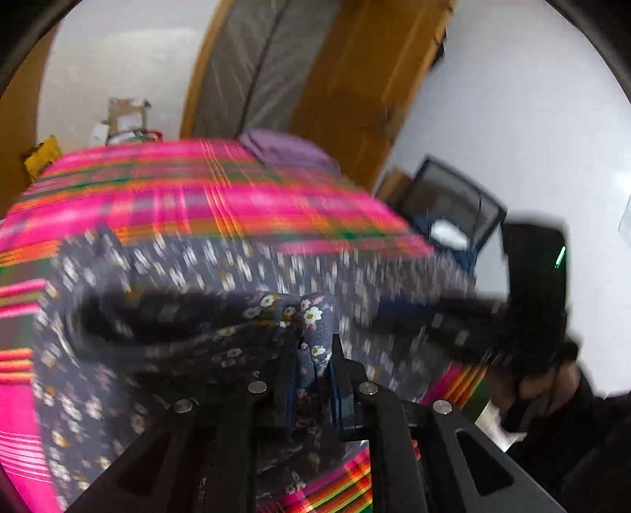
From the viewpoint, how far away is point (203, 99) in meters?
1.111

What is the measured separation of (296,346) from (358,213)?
0.366 meters

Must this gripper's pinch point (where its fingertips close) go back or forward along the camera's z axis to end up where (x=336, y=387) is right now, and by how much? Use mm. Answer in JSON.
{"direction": "back", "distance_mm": 53}

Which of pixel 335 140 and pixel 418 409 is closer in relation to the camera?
pixel 418 409

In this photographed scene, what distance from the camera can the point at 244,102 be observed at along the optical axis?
1285 millimetres

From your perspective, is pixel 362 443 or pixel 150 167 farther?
pixel 150 167

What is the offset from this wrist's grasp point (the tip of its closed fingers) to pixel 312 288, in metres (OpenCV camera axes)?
(0.000, -0.023, 0.095)

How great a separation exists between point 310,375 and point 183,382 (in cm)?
8.0

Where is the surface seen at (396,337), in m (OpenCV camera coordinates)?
(0.077, 0.057, 0.210)

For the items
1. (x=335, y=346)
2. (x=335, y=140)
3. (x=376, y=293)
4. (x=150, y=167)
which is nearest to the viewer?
(x=335, y=346)

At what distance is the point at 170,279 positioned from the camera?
17.0 cm

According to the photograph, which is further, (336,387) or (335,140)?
(335,140)

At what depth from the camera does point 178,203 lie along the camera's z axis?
0.901 ft

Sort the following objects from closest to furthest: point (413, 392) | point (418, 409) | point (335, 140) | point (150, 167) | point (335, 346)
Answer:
point (418, 409), point (335, 346), point (413, 392), point (150, 167), point (335, 140)

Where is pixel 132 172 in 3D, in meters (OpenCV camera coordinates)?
(-0.309, -0.176, 0.300)

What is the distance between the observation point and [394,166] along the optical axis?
1.140 m

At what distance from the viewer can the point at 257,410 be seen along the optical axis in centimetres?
6.7

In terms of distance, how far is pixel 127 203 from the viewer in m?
0.239

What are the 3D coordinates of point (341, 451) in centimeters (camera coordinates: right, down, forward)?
(1.7, 10.5, 11.6)

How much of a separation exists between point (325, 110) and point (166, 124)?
3.011ft

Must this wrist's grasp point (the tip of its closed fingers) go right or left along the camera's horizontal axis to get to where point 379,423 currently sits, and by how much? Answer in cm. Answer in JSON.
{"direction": "right", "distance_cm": 1.9}

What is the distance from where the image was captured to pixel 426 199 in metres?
0.908

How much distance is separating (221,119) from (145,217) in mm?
1503

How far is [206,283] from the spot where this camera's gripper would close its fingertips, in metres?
0.104

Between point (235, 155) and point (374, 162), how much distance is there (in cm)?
68.0

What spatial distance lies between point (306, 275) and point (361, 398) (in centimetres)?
16.8

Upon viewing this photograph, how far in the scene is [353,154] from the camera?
1.055 m
